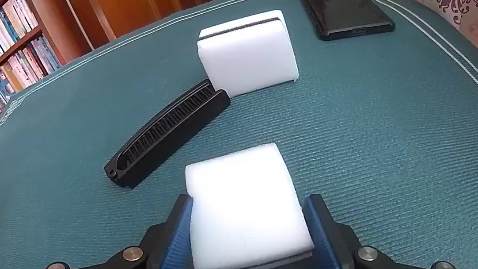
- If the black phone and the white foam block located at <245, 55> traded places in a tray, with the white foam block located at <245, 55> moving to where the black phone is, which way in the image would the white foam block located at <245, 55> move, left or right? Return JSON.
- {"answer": "right"}
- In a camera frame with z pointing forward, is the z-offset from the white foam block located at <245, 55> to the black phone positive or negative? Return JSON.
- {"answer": "positive"}
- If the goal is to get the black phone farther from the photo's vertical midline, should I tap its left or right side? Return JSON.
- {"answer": "left"}
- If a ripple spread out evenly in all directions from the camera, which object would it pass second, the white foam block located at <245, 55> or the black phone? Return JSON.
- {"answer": "the black phone"}
